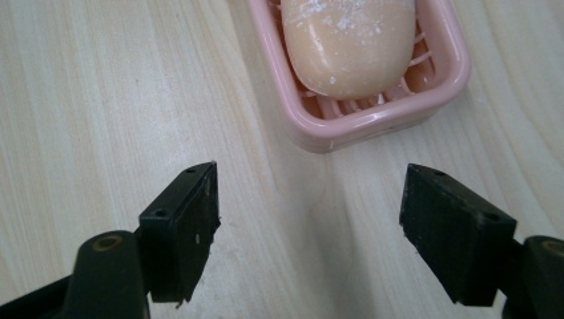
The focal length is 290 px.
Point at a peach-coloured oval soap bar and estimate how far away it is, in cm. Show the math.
Position in the image: (349, 36)
Edges: (287, 49), (411, 49)
Span in the image = 411 - 287 = 124 px
Real span ≈ 5.1 cm
Distance from the camera = focal length · real span / span in the image = 290 · 5.1 / 124 = 11.9 cm
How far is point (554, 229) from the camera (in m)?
0.143
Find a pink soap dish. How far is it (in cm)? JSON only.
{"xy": [330, 122], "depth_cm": 12.3}
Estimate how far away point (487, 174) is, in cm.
14.8
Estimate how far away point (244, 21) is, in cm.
16.7
